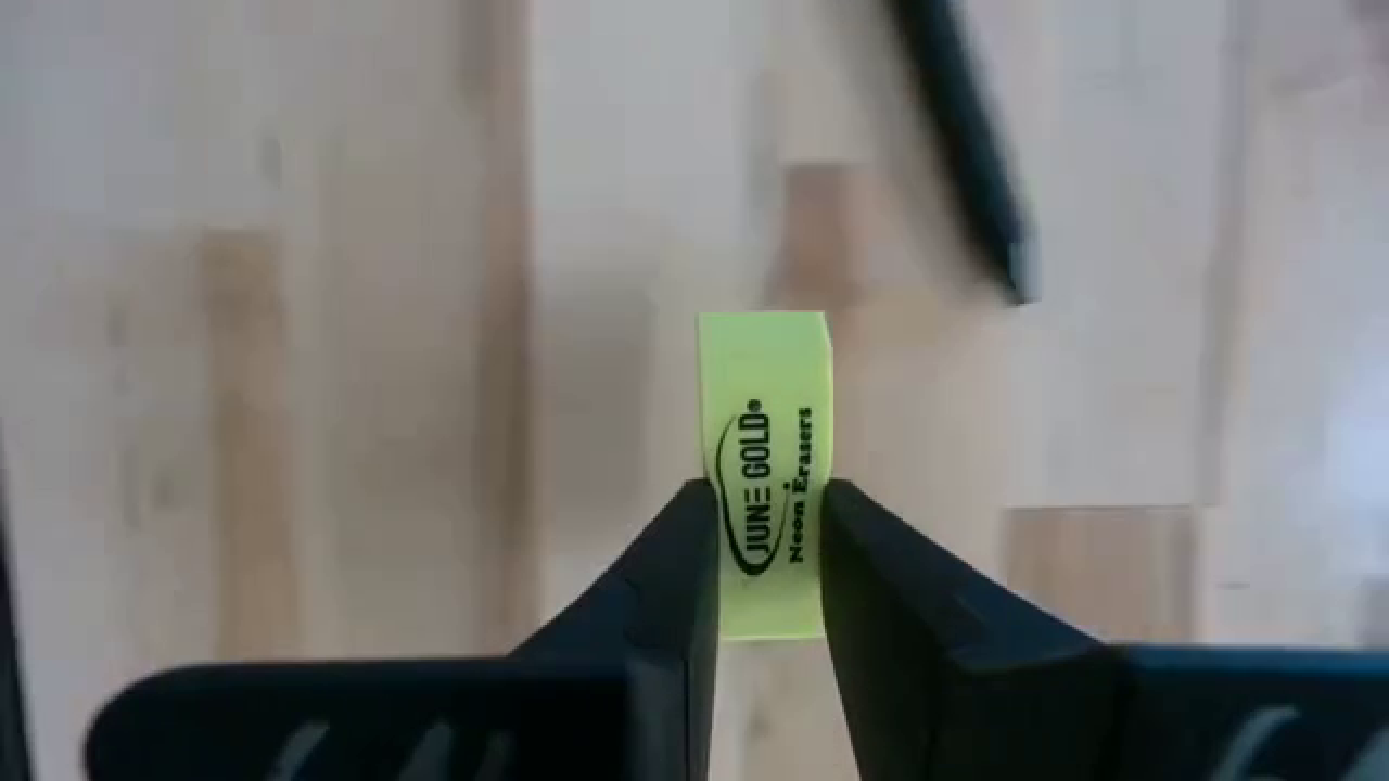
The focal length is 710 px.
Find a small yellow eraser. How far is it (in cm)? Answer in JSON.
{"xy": [765, 348], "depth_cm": 10.0}
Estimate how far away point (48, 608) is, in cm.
12.4
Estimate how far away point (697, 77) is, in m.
0.119
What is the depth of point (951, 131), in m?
0.122
